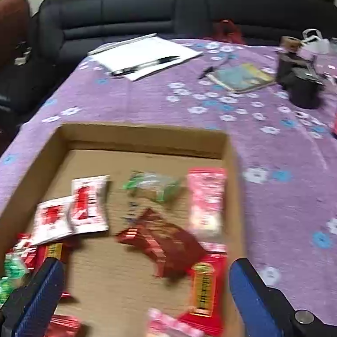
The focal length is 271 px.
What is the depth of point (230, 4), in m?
1.114
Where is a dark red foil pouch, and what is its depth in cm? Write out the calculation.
Pixel: (161, 242)
Opposite edges: (134, 219), (190, 269)
Apparent size = √((190 − 134)² + (269 − 219)²) = 75 px
Real size ≈ 6.0 cm
Distance from the camera = focal length × real size / apparent size = 271 × 6.0 / 75 = 21.7 cm
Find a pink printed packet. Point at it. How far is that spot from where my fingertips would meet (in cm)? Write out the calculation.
Where the fingertips would meet: at (146, 258), depth ≈ 13.1 cm
Pink printed packet: at (207, 202), depth ≈ 24.1 cm
Forward = object depth − fingertip depth = 24.1 − 13.1 = 11.0 cm
Right of the fingertips ≈ 5.5 cm
Down from the fingertips ≈ -2.2 cm
Straight-line distance = √(forward² + right² + down²) = √(11.0² + 5.5² + (-2.2)²) = 12.5 cm
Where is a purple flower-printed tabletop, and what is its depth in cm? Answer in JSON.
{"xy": [296, 237], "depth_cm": 22.9}
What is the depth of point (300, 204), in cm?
25.4
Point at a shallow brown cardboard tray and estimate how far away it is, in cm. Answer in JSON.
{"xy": [230, 166], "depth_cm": 26.2}
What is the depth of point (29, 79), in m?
1.164
